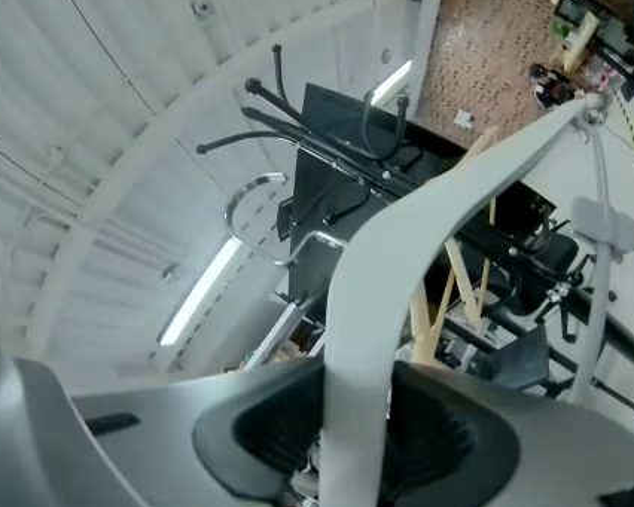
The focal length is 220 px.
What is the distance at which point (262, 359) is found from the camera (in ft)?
7.50

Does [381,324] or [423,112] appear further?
[423,112]

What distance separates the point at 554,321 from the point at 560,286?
5.014 ft

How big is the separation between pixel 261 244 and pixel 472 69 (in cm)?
406.1

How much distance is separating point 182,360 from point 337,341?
3.74 metres

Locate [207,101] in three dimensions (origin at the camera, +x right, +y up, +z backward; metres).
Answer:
(-0.780, 1.004, -1.308)

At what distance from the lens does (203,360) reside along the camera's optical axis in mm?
2950

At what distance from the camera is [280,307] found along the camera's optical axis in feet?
10.72

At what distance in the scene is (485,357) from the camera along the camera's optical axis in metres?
0.84

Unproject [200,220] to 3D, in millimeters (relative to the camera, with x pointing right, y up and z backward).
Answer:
(-1137, 302, -2109)

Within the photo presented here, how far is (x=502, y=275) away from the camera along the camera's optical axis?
3.735 feet

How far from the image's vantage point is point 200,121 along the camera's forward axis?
149.4 centimetres

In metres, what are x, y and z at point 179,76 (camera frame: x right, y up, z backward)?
(-0.944, 1.110, -1.139)

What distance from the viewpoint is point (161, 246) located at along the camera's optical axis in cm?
188.5

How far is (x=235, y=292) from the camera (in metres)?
3.10

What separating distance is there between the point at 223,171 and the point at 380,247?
2.22 meters

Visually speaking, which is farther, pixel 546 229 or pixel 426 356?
pixel 546 229

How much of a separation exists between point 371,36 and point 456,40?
4.464 feet

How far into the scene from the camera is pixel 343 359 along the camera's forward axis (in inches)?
3.64

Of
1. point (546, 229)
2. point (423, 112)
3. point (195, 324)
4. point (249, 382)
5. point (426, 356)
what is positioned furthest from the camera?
point (423, 112)

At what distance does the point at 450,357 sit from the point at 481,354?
136.4 centimetres

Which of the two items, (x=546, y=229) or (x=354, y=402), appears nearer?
(x=354, y=402)

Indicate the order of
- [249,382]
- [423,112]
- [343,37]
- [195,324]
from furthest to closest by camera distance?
1. [423,112]
2. [195,324]
3. [343,37]
4. [249,382]
